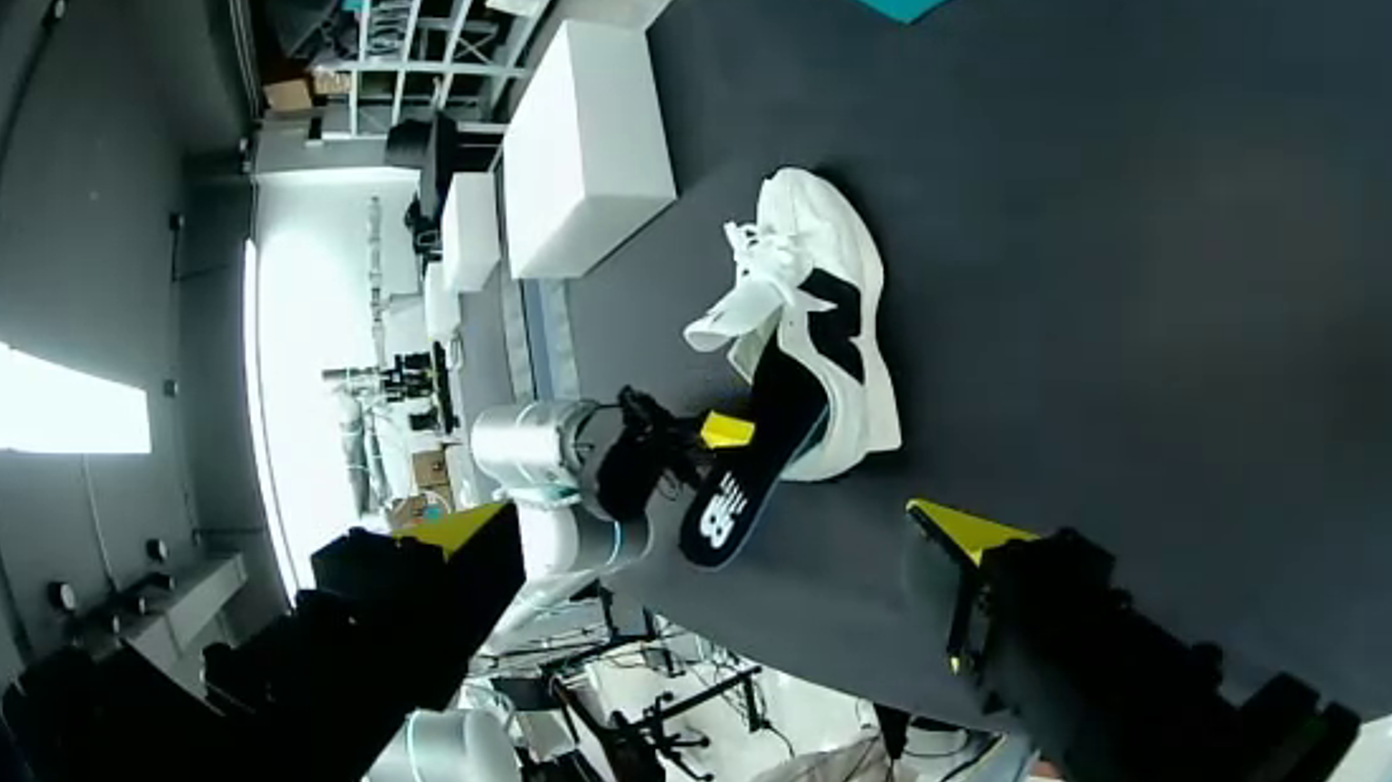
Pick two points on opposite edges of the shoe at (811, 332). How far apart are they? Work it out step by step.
Actual size ≈ 25.5 cm
Edges: (735, 223), (893, 450)
Size in pixels = √((893 - 735)² + (450 - 223)²) = 277 px
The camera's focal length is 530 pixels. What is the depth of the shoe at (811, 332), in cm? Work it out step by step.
Depth = focal length · actual size / size in pixels = 530 · 25.5 / 277 = 48.8 cm
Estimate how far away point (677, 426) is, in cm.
45.8
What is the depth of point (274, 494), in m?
3.254
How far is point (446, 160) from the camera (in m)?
3.305
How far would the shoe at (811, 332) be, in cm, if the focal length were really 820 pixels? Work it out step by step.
Depth = focal length · actual size / size in pixels = 820 · 25.5 / 277 = 75.5 cm
